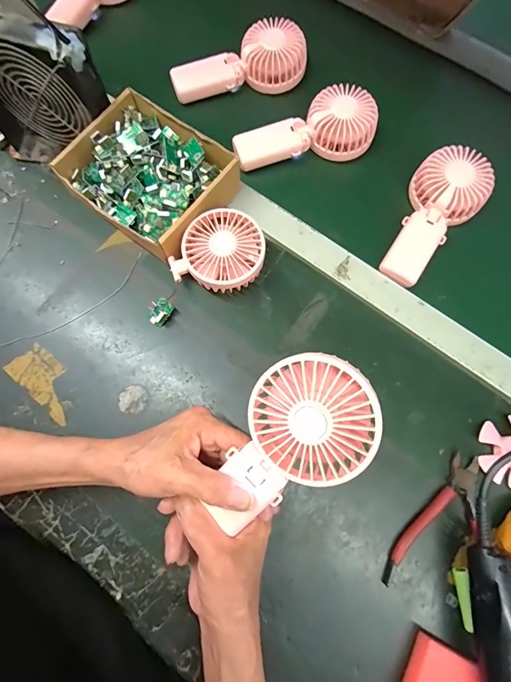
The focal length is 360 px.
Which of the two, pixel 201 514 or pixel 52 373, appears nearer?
pixel 201 514

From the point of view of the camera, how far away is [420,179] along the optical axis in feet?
1.41

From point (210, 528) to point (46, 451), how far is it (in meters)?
0.15

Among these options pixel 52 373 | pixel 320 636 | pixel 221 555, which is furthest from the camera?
pixel 52 373

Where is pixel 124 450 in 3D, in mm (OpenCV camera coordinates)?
(-103, 86, 281)

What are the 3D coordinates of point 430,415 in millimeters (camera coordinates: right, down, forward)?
(188, 80, 384)

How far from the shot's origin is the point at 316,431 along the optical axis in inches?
9.32

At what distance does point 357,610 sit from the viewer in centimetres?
33.8

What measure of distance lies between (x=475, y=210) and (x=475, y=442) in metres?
0.27

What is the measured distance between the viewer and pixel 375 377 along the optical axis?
15.46 inches

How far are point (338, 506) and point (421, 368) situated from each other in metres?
0.17

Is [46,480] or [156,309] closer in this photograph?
[46,480]

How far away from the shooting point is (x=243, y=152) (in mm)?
445

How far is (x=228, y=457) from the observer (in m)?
0.28

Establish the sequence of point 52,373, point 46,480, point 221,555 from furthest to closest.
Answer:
point 52,373, point 46,480, point 221,555

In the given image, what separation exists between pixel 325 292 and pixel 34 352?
0.33 meters

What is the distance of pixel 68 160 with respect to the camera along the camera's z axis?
0.40 m

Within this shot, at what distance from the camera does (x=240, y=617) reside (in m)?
0.27

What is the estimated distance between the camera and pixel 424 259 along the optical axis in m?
0.41

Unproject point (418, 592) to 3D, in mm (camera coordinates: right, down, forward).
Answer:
(156, 241, 342)

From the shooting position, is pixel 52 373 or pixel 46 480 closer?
pixel 46 480

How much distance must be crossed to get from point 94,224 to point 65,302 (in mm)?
101

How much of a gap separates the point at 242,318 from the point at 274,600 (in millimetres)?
281
